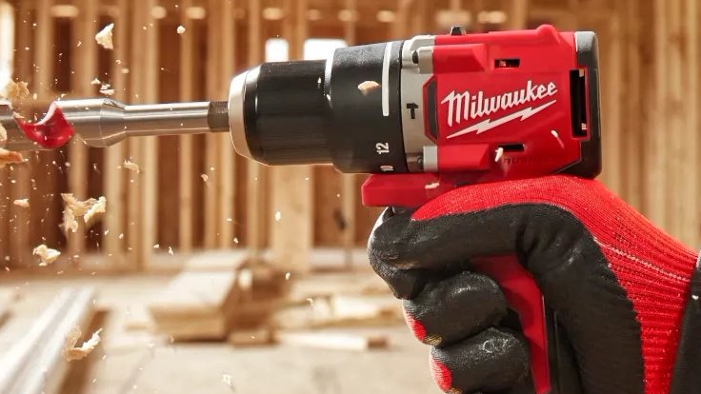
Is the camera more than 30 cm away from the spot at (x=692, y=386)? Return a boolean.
True
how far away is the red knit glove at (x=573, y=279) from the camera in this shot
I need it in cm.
Around 37.4 cm
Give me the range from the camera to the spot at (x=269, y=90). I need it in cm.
Around 40.0 cm
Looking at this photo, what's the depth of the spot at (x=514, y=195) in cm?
Around 38.5 cm
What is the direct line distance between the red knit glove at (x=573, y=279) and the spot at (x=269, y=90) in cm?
Around 11.8 cm
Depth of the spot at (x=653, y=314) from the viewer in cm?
Around 37.4 cm
